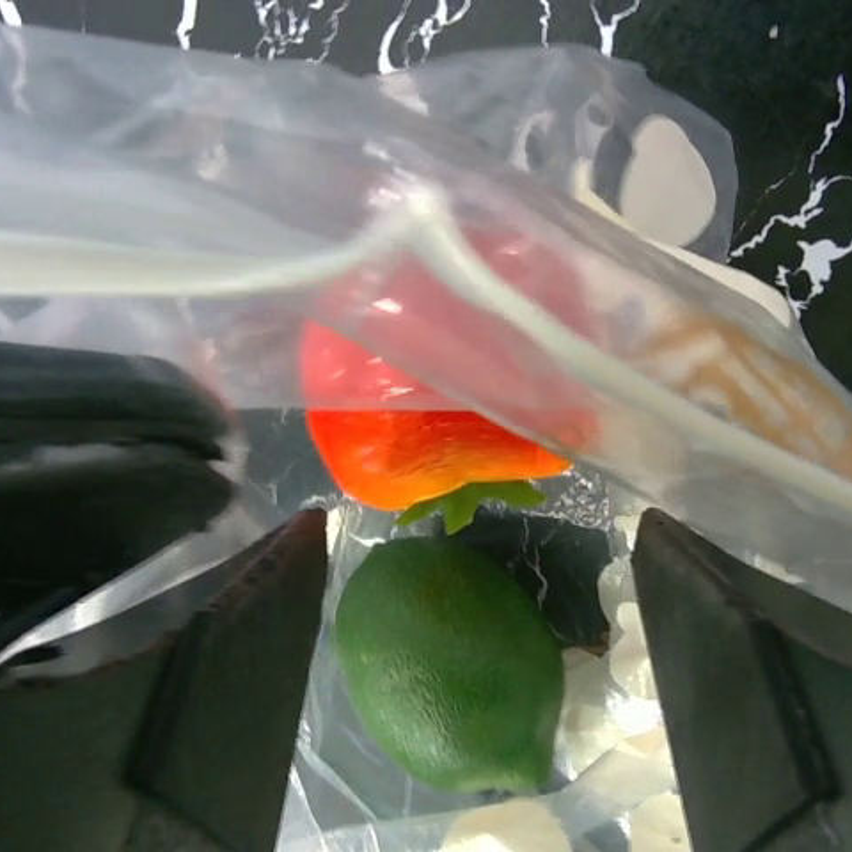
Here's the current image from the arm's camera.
### For the red-orange fruit located at (414,444) to end up at the whitish zip strip located at (648,393), does it shift right or left?
Right.

### For the green lime located at (449,666), the stationary target, which direction must the whitish zip strip located at (648,393) be moved horizontally in the image?
Left.

### Image question: is the green lime located at (449,666) up or down from the red-orange fruit located at (414,444)?
Down.

### On screen, relative to the whitish zip strip located at (648,393), is the green lime located at (449,666) up or down?
Down.

